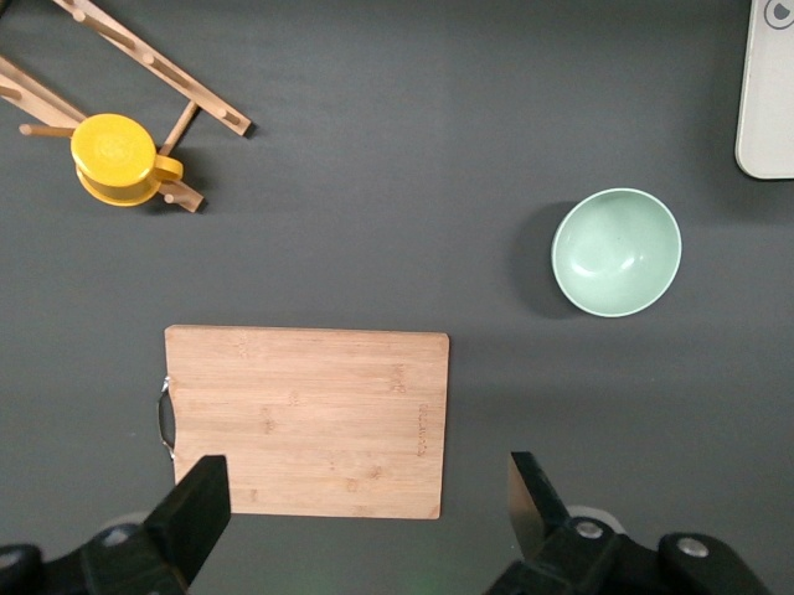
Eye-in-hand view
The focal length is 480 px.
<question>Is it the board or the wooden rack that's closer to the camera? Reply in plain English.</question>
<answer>The wooden rack is closer.</answer>
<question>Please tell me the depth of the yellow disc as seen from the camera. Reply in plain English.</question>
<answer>I'd say 17.0 inches.</answer>
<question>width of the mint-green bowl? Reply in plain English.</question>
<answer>I'd put it at 5.2 inches.</answer>
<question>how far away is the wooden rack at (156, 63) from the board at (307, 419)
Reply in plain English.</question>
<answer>About 15.7 inches apart.</answer>
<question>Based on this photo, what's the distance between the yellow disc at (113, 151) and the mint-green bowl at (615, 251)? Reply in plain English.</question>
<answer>Looks like 20.5 inches.</answer>
